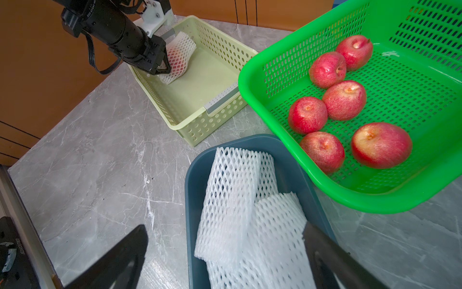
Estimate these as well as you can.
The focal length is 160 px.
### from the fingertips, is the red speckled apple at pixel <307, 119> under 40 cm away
Yep

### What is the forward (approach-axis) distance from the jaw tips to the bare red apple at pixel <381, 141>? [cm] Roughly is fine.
Roughly 13 cm

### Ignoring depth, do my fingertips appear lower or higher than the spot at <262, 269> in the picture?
Higher

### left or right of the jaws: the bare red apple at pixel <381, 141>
Right

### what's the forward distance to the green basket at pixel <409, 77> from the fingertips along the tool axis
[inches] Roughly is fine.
Roughly 10 in

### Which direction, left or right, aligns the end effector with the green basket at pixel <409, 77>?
Right

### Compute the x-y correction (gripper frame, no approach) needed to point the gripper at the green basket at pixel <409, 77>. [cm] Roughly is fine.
34 cm right and 5 cm up

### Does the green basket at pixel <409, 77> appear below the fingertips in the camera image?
Nope

